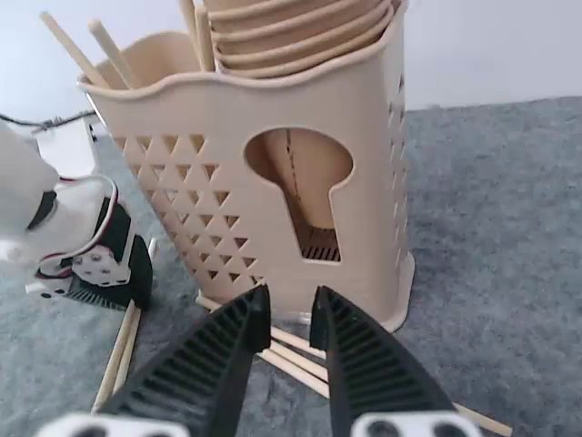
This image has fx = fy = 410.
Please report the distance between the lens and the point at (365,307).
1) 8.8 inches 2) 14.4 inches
1
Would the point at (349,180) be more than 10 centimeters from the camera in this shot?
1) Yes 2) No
1
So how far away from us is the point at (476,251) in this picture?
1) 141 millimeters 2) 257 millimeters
2
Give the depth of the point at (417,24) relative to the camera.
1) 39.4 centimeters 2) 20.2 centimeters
1
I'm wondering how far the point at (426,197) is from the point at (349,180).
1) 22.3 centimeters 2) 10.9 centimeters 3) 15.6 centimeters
3
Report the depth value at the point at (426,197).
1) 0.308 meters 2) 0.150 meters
1
